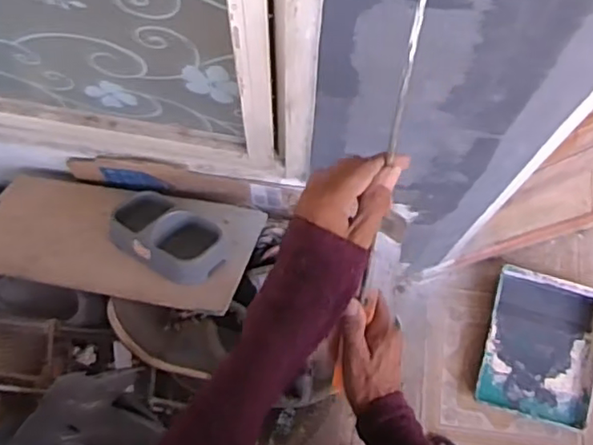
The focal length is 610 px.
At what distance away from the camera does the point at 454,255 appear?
5.042ft

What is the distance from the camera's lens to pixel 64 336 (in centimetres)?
96.7

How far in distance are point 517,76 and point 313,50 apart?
0.743ft

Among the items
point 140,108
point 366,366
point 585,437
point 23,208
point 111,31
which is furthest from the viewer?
point 585,437

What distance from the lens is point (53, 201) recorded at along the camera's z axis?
1045mm

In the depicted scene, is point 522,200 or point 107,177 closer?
point 107,177

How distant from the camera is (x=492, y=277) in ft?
5.232

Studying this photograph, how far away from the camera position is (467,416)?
1.503 metres

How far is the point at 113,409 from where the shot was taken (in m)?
0.911

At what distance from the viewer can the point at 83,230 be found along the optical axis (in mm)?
1021

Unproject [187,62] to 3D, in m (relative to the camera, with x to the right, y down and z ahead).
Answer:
(-0.140, -0.204, 0.786)

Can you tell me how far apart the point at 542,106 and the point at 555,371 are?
1006mm

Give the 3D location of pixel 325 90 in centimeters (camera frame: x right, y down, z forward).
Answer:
(3.6, -16.2, 75.3)

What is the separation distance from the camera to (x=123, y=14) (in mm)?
726

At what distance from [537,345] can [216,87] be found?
1.121 m

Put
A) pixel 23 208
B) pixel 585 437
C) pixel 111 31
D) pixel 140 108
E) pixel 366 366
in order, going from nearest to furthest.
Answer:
pixel 366 366
pixel 111 31
pixel 140 108
pixel 23 208
pixel 585 437

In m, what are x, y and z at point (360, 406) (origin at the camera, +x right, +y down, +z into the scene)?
(0.061, 0.175, 0.575)

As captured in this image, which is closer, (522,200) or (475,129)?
(475,129)

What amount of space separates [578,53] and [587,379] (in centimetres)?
112.4

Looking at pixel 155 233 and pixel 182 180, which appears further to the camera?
pixel 182 180

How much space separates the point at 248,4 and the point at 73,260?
552 mm

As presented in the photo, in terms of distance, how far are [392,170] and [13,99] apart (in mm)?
743

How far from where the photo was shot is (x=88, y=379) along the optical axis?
871 mm
